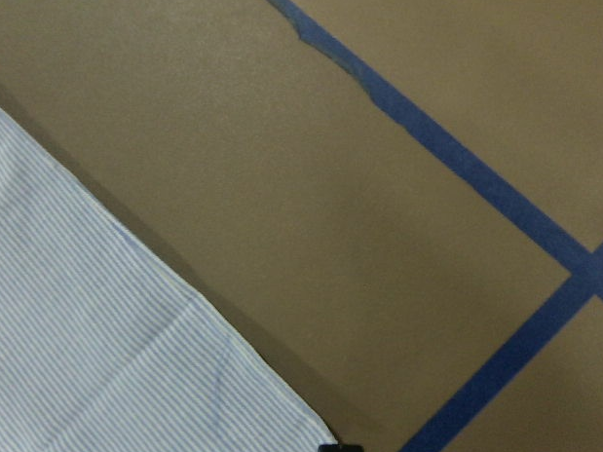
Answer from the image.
> Which is farther away in this picture, the spot at (x=20, y=120) or the spot at (x=470, y=282)?
spot at (x=20, y=120)
> Estimate depth: the spot at (x=463, y=216). I need it in m. Round it.
0.17
> In the actual world, the spot at (x=463, y=216) is how far from the spot at (x=468, y=37) in m? Round it.
0.07
> Estimate the camera's range to the spot at (x=357, y=420). I need it in m. Round it.
0.17
> Next, the distance between the spot at (x=20, y=120) and the spot at (x=357, y=420). I need it in m. Round it.
0.20
> Guess how far the spot at (x=468, y=37) is from the lens. I need it in m. Round it.
0.18
